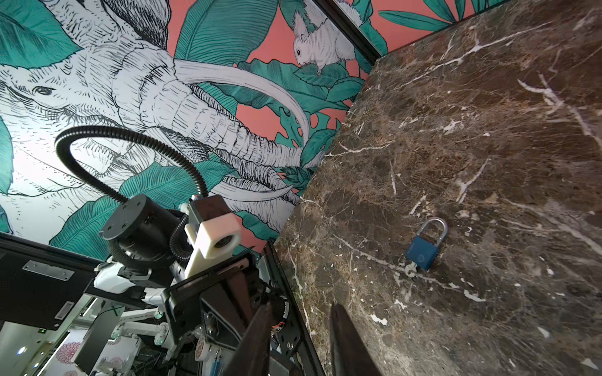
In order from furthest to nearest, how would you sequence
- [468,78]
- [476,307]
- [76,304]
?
[76,304] → [468,78] → [476,307]

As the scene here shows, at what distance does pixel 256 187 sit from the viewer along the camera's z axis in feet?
2.47

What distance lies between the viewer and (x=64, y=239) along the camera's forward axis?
614 mm

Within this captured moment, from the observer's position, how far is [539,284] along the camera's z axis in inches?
8.33

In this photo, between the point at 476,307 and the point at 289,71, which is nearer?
the point at 476,307

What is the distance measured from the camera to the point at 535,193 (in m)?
0.24

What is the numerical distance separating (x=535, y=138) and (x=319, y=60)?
615 mm

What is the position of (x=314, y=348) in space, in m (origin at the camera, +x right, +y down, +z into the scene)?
(0.030, 0.281, 0.412)

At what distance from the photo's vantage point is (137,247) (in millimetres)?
230

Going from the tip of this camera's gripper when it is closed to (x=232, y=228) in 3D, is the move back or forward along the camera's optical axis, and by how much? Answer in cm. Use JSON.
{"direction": "forward", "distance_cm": 9.4}

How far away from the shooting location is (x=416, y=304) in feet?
0.97

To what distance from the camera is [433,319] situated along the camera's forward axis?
273 mm

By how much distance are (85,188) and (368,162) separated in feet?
2.56

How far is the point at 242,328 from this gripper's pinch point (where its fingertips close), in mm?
129

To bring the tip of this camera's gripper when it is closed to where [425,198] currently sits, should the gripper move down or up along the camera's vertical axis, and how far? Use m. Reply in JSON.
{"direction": "up", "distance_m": 0.044}

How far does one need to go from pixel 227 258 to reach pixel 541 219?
1.158 ft

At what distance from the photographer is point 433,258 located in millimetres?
298

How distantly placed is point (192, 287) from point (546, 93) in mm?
484

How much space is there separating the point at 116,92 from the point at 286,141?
481mm

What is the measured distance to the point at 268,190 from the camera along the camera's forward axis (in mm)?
772

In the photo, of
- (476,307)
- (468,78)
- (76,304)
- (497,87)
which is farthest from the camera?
(76,304)

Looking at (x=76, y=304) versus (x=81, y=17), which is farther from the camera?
(x=76, y=304)

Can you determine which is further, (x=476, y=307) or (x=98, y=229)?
(x=98, y=229)

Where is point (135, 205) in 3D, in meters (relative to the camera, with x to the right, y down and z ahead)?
(-0.187, 0.011, 0.241)

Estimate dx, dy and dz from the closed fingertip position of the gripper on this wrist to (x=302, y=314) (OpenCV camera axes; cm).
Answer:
(0.9, 20.5, 38.9)

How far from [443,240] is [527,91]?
0.23m

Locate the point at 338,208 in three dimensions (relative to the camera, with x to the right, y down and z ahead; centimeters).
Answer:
(10.2, 3.4, 54.0)
